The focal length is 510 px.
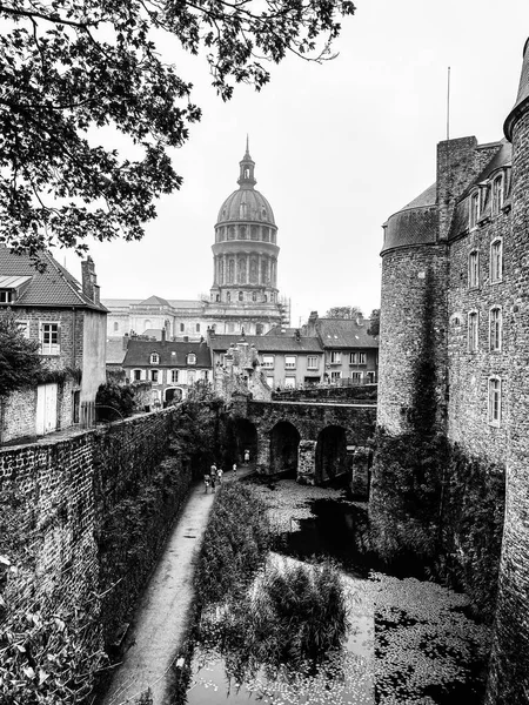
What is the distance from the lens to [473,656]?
11133mm

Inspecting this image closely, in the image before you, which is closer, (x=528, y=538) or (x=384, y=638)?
(x=528, y=538)

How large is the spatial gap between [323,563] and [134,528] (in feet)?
19.7

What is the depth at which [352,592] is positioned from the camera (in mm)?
14148

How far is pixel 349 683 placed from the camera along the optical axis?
10344 millimetres

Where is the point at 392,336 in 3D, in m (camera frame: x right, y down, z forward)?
(4.66, -0.58, 18.67)

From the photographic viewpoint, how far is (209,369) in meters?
46.6

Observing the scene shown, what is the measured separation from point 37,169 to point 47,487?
454cm

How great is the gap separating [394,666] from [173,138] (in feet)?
36.3

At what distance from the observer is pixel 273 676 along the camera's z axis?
1060cm

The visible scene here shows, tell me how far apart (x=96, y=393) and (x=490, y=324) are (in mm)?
15441

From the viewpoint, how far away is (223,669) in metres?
10.8

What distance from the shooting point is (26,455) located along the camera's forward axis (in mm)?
7109

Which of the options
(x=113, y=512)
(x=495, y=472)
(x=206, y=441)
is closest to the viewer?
(x=113, y=512)

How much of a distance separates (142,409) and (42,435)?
23.0 feet

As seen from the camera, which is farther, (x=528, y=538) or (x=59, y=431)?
(x=59, y=431)

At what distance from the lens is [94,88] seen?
19.7ft

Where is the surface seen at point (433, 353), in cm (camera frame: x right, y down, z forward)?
(585, 2, 1772)

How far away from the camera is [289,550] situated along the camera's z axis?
57.3 ft

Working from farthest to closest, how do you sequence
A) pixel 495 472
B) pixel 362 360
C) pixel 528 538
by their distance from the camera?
pixel 362 360 > pixel 495 472 > pixel 528 538

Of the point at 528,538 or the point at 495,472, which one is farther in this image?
the point at 495,472

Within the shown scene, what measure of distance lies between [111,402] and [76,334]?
306cm

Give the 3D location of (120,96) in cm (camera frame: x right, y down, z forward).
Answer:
(-173, -307, 613)
